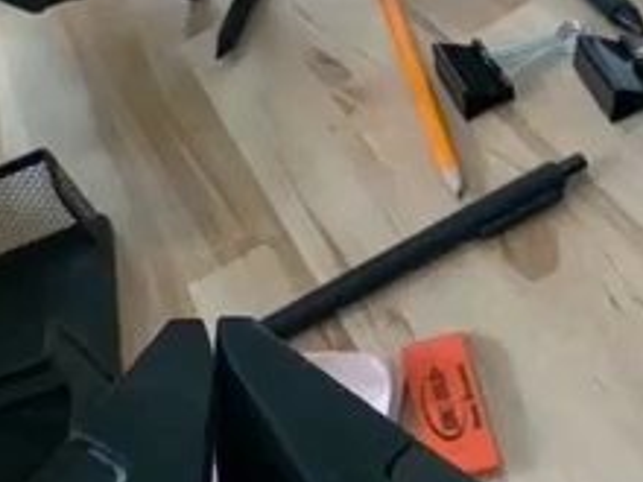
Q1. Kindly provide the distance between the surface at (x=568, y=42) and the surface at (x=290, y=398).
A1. Best guess: 323 millimeters.

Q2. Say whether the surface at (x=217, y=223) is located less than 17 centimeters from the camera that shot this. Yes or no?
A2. no

